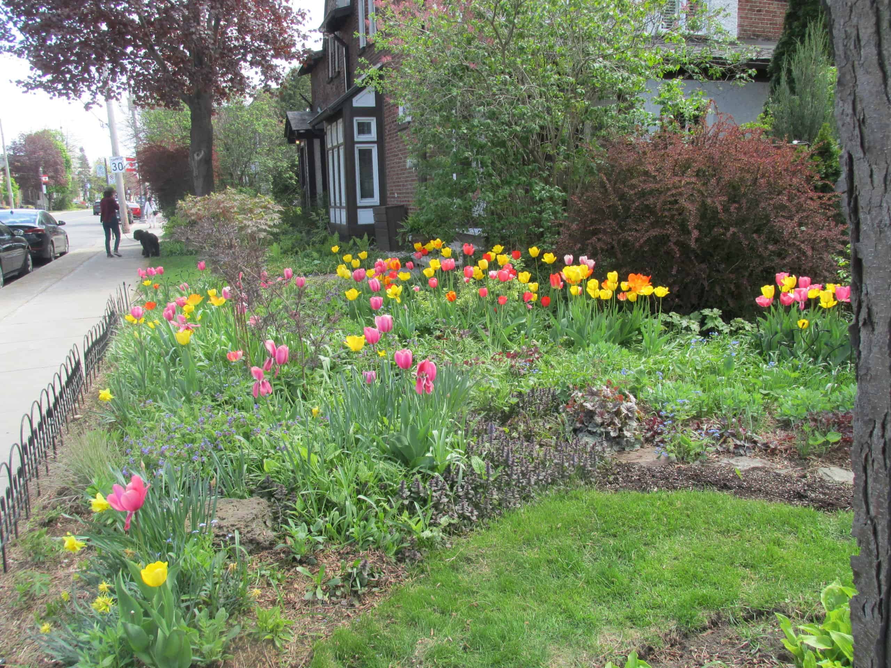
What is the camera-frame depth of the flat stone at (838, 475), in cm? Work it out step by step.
Edges: (817, 472), (854, 476)
Real size parallel to the image plane ≈ 18.9 cm
Size in pixels = sqrt((854 - 817)^2 + (476 - 472)^2) = 37 px
Focal length ≈ 680 px
Depth = focal length * real size / size in pixels = 680 * 18.9 / 37 = 347.4 cm
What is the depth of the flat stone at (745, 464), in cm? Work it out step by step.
Edges: (722, 465), (765, 460)
Real size parallel to the image plane ≈ 23.1 cm
Size in pixels = sqrt((765 - 722)^2 + (465 - 460)^2) = 43 px
Depth = focal length * real size / size in pixels = 680 * 23.1 / 43 = 365.3 cm
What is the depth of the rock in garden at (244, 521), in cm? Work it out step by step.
Edges: (212, 523), (272, 523)
Real size parallel to the image plane ≈ 26.4 cm
Size in pixels = 272 - 212 = 60 px
Depth = focal length * real size / size in pixels = 680 * 26.4 / 60 = 299.2 cm
